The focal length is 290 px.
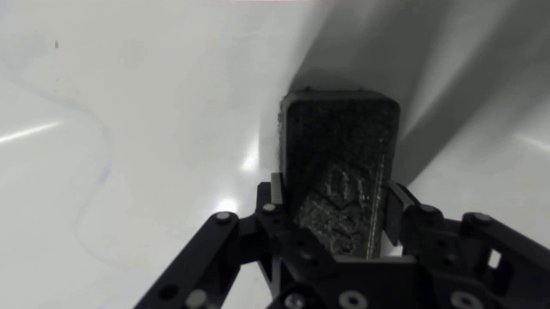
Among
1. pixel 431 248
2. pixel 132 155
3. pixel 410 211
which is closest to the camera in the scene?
pixel 431 248

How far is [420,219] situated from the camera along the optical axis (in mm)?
118

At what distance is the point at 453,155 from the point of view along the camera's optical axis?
0.157 m

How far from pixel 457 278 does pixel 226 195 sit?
0.128 m

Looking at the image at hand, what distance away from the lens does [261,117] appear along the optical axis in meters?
0.162

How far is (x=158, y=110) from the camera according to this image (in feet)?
0.541

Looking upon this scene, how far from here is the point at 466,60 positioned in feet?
0.464

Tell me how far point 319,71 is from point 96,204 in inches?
6.31

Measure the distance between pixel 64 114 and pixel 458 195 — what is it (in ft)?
0.751

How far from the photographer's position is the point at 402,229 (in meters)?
0.129

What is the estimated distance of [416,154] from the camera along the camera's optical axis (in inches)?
6.29

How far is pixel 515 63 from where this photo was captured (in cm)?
13.9

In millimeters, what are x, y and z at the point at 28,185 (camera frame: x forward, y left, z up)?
(185, 152, -20)

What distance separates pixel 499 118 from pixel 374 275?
11.6cm

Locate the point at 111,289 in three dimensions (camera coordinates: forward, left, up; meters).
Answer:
(0.213, 0.115, -0.098)

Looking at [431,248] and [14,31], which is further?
[14,31]

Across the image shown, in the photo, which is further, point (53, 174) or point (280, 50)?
point (53, 174)

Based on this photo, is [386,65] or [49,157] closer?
[386,65]

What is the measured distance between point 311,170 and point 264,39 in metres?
0.070

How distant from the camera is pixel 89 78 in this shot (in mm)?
162

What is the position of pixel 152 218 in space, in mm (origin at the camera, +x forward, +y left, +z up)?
(191, 77, -42)

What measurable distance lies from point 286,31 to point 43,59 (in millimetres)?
132

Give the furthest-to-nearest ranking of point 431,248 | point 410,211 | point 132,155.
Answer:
point 132,155 > point 410,211 > point 431,248
